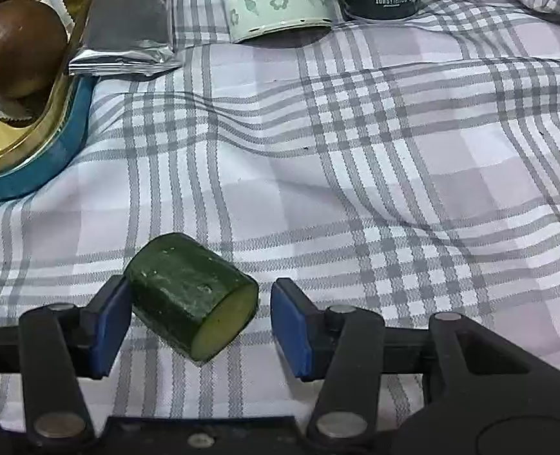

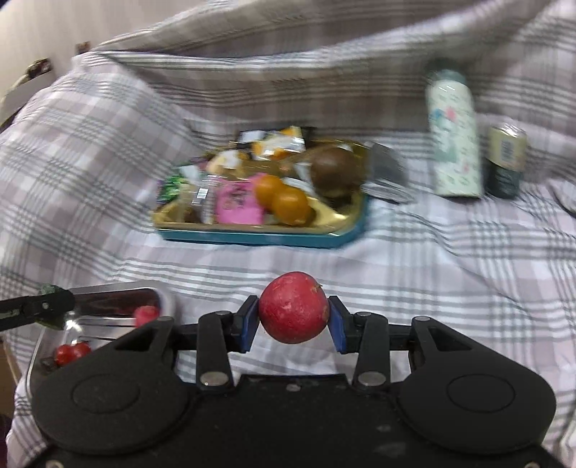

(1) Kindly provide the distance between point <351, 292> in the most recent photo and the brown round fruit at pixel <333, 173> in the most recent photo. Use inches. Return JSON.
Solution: {"value_in": 5.1}
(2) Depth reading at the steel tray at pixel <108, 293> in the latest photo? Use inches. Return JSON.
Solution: {"value_in": 10.1}
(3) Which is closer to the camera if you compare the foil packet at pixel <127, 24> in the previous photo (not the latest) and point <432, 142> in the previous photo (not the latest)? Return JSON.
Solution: {"value": "point <432, 142> in the previous photo (not the latest)"}
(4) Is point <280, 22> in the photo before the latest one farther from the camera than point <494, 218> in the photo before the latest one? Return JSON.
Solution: {"value": true}
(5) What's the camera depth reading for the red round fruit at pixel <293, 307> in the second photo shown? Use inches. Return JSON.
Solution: {"value_in": 4.5}
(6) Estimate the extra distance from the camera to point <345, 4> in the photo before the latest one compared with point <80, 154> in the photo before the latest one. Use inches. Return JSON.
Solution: {"value_in": 2.6}
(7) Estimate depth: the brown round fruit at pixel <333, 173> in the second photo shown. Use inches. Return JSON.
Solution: {"value_in": 11.2}
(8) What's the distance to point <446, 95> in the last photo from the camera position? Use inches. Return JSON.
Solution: {"value_in": 10.4}
